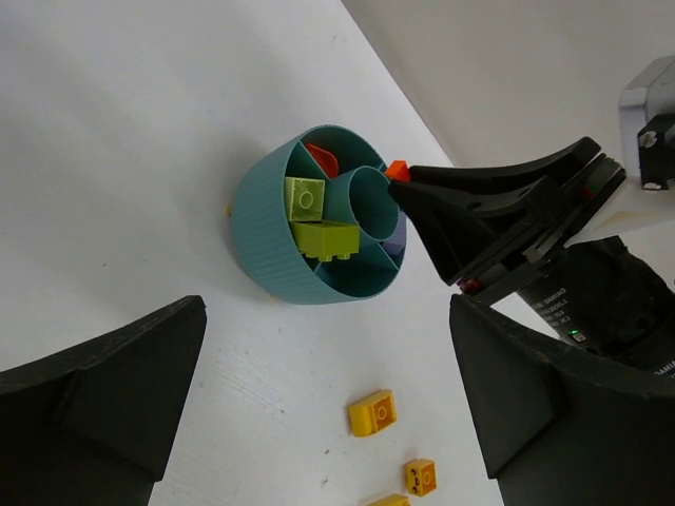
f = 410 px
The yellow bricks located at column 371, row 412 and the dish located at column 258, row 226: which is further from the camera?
yellow bricks

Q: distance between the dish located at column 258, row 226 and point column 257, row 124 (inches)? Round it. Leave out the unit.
6

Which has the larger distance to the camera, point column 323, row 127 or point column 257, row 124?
point column 257, row 124

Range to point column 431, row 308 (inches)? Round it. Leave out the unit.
23

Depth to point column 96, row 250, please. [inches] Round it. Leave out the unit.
11

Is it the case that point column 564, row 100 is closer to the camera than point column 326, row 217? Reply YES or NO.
NO

